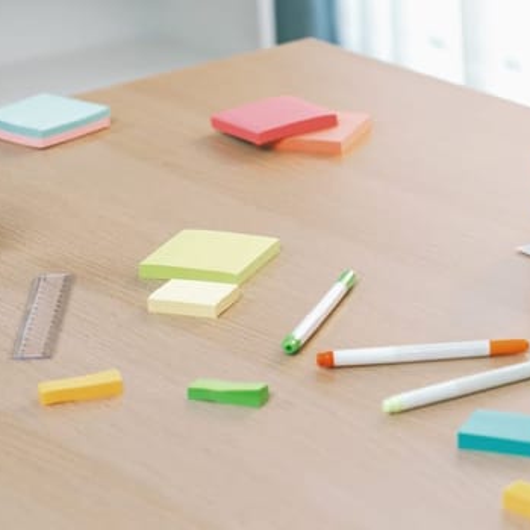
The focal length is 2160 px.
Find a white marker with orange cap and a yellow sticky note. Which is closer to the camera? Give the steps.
White marker with orange cap: pixel (421, 352), depth ≈ 135.1 cm
Yellow sticky note: pixel (209, 256), depth ≈ 149.5 cm
Depths: 135.1 < 149.5
Answer: white marker with orange cap
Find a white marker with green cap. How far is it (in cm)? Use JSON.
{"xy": [477, 382], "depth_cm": 131.4}
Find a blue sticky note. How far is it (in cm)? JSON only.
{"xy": [43, 115], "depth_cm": 178.8}
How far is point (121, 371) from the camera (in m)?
1.34
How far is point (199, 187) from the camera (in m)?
1.66
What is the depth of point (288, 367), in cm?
135.2
